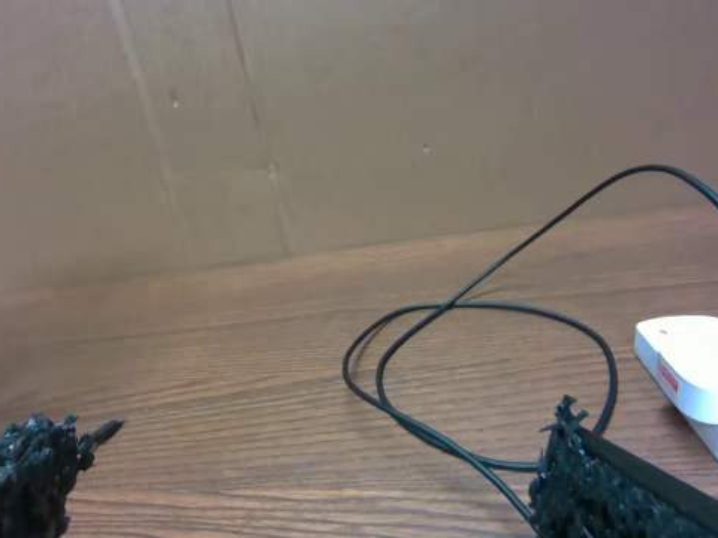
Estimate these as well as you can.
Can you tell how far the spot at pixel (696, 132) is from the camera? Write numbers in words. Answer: fifty-six centimetres
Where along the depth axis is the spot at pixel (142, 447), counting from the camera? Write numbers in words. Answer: thirty-seven centimetres
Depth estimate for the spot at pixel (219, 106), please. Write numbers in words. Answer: fifty-eight centimetres
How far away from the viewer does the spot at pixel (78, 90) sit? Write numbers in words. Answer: fifty-eight centimetres
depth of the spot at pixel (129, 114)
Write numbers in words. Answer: fifty-nine centimetres
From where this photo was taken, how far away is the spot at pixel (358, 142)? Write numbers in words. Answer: fifty-nine centimetres
